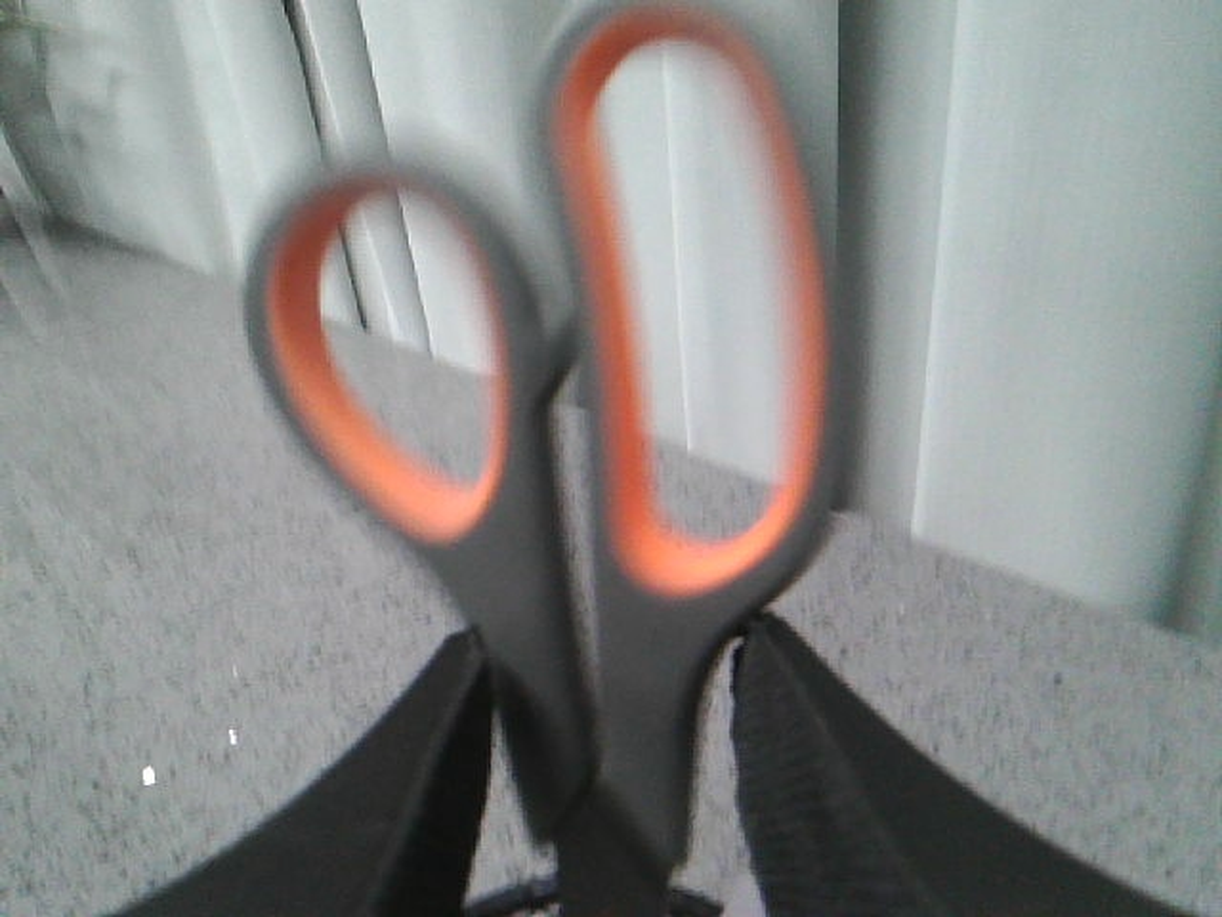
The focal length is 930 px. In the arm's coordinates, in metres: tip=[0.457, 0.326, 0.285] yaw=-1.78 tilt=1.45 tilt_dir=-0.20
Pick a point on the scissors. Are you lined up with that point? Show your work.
Scissors: pixel (545, 575)
Where the gripper would land if it went straight down: (623, 692)
Offset right in the image ≈ -0.007 m
Offset up in the image ≈ -0.002 m
Image right, in the arm's axes = (cos(yaw), sin(yaw)) = (cos(-1.78), sin(-1.78)) = (-0.208, -0.978)
Image up, in the arm's axes = (-sin(yaw), cos(yaw)) = (0.978, -0.208)
Move = offset right × image right + offset up × image up = -0.007 × (-0.208, -0.978) + (-0.002) × (0.978, -0.208) = (0.000, 0.007) m
New position = tip + move = (0.457, 0.326) + (0.000, 0.007) = (0.457, 0.333) m
Distance to move = √(0.000² + 0.007²) = 0.007 m
Lined up (within 0.02 m)? 0.007 < 0.02, so yes
